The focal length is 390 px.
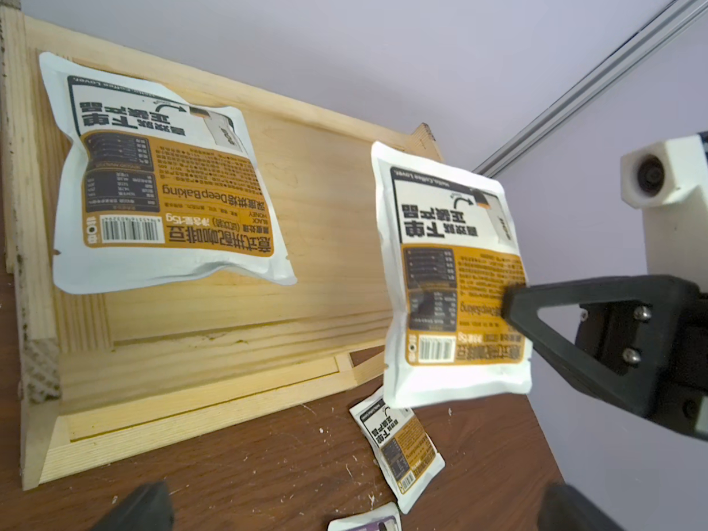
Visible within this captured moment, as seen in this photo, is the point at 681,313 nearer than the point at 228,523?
Yes

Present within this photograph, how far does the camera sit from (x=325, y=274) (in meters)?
0.230

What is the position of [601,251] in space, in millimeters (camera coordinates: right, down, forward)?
(412, -21, 650)

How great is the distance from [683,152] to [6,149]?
0.304 metres

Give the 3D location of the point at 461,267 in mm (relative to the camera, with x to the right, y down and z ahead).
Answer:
(54, 2, 196)

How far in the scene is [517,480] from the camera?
1.888 ft

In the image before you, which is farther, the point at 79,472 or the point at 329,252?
the point at 79,472

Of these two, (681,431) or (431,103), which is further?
(431,103)

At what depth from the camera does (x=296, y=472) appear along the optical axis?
0.383 m

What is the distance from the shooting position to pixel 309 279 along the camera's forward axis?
0.727ft

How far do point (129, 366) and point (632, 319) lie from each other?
0.758ft

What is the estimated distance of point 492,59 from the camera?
54.9cm

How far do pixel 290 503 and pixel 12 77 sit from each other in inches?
14.26

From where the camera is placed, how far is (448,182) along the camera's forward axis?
0.699 feet

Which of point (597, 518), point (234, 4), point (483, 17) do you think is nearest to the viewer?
point (597, 518)

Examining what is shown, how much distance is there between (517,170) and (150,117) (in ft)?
2.324

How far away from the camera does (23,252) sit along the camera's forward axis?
5.07 inches

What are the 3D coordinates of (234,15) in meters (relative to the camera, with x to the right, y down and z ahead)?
(-0.117, -0.229, 0.380)

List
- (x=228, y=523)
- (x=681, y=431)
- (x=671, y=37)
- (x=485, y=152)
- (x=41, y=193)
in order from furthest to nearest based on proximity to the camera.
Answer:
(x=485, y=152)
(x=671, y=37)
(x=228, y=523)
(x=681, y=431)
(x=41, y=193)

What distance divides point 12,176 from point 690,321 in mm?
295

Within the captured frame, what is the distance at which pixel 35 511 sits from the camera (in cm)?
26.3

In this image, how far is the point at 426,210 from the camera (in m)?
0.198

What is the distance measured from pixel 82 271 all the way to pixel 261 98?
17.3cm
